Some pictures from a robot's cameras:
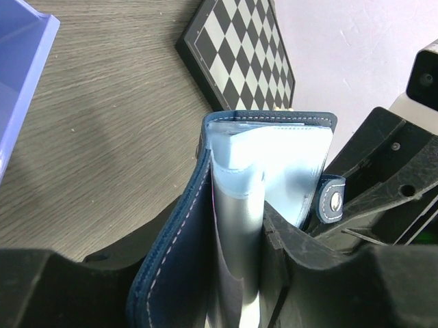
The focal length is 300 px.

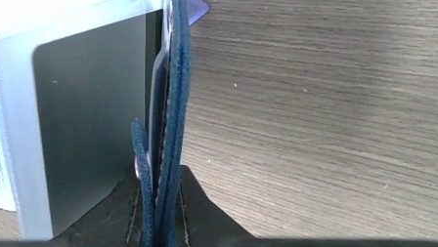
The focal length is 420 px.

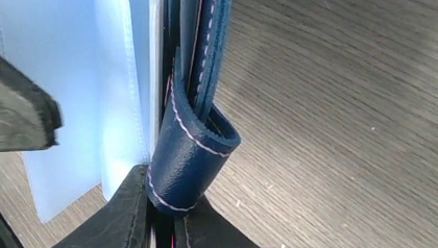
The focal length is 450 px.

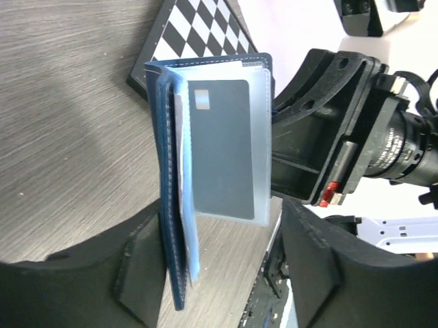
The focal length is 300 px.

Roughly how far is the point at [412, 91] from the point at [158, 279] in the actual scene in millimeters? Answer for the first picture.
221
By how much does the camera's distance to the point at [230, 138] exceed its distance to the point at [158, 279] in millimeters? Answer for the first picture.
36
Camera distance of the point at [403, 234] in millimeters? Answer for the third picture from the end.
226
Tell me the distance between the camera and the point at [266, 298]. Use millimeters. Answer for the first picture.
98
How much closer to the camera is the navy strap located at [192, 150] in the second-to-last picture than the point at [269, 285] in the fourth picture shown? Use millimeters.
408
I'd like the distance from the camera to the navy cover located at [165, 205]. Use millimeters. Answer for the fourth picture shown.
109
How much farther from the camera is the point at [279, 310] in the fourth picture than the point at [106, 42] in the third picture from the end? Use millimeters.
385
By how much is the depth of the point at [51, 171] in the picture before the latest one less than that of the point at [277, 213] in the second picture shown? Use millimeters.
106
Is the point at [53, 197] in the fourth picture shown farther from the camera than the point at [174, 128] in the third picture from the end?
yes
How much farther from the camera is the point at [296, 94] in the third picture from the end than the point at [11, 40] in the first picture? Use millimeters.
124
